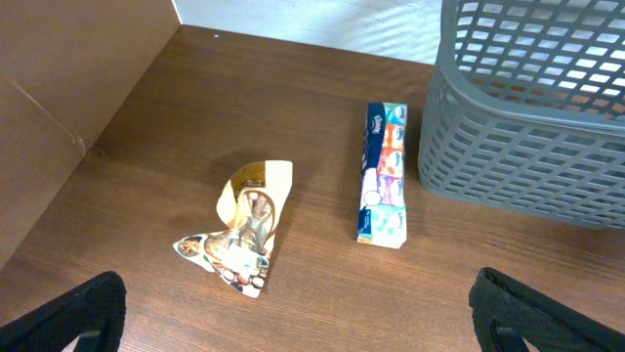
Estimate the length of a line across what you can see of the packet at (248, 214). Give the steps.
Actual size: about 20.0 cm
Endpoints: (214, 272), (281, 161)
Apparent size = sqrt((281 - 214)^2 + (272 - 161)^2) = 130 px
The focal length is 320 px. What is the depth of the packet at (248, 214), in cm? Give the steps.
Depth = focal length * actual size / apparent size = 320 * 20.0 / 130 = 49.2 cm
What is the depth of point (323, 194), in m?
0.570
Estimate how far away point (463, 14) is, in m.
0.514
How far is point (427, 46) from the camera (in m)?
0.696
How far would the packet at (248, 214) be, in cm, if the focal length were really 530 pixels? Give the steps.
Depth = focal length * actual size / apparent size = 530 * 20.0 / 130 = 81.5 cm
